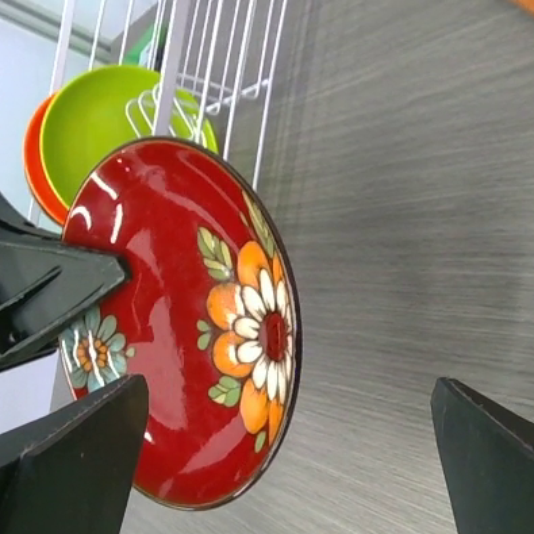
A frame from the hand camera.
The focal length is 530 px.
To bring the orange plate at 49,202 to the red plate at 203,321, is the motion to the right or to the left in the image? -> right
So if the red plate at 203,321 were to go to where the lime green plate at 85,125 is, what's that move in the camera's left/right, up/down and forward/back? I need it in centimeters. -> left: 14.0 cm / up: 16.7 cm / forward: 22.8 cm
To reach where the red plate at 203,321 sits, must the orange plate at 49,202 move closer to the camera or farther from the camera? -> closer
To bring the orange plate at 49,202 over to the red plate at 203,321, does the robot need to move it down or up in the image? -> down
